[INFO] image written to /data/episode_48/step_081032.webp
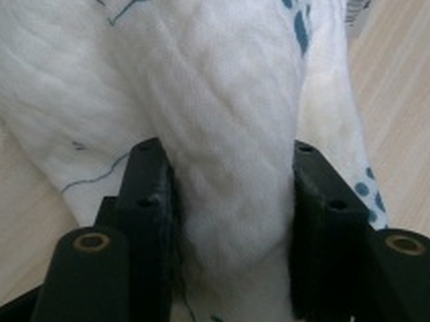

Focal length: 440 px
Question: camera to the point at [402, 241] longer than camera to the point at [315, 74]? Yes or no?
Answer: No.

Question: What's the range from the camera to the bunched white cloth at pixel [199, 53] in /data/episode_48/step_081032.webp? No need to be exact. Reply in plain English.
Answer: Around 8 centimeters.

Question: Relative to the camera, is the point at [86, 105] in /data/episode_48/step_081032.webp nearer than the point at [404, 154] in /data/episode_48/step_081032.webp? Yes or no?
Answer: Yes.

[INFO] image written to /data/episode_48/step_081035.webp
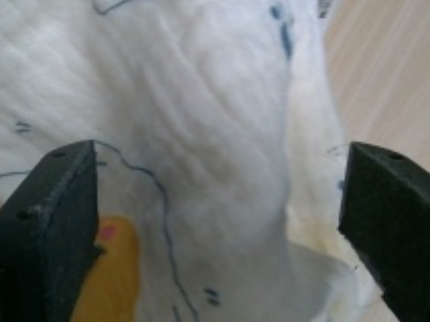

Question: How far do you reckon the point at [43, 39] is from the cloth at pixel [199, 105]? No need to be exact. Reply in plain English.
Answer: 4 centimeters or so.

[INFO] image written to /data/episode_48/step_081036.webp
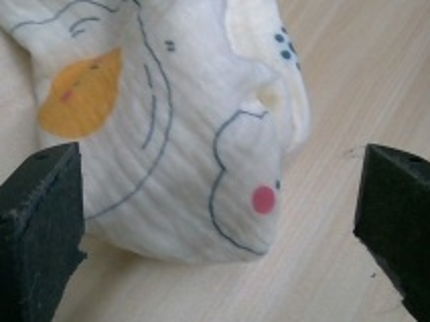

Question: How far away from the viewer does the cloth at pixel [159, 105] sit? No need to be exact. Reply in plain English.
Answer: The camera is 12 centimeters from the cloth at pixel [159, 105].

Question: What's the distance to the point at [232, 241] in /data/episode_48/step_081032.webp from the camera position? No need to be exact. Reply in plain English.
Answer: Somewhere near 8 centimeters.

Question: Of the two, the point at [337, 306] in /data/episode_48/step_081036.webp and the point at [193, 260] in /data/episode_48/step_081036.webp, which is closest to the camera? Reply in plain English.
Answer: The point at [193, 260] in /data/episode_48/step_081036.webp, I think.

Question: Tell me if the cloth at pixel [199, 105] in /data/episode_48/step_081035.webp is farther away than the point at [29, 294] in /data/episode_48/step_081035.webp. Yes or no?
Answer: Yes.

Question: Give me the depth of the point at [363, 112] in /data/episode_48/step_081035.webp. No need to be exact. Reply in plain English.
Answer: I'd estimate 18 centimeters.

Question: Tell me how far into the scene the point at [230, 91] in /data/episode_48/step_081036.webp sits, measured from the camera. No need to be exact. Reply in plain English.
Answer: 12 centimeters or so.

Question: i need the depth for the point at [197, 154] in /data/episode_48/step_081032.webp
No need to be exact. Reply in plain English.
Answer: I'd say 8 centimeters.

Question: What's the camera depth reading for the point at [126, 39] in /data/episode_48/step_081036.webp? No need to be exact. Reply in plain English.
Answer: The point at [126, 39] in /data/episode_48/step_081036.webp sits about 13 centimeters away.

